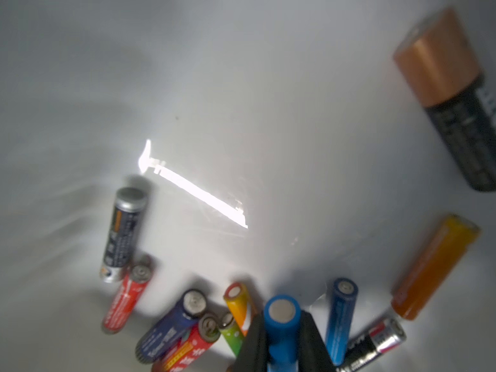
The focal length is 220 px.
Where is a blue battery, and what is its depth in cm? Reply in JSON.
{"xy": [166, 332], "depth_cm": 10.8}
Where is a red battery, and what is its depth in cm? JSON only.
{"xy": [136, 279], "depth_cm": 9.5}
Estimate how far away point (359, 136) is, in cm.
6.9
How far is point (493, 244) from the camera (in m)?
0.082
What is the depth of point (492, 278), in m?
0.089
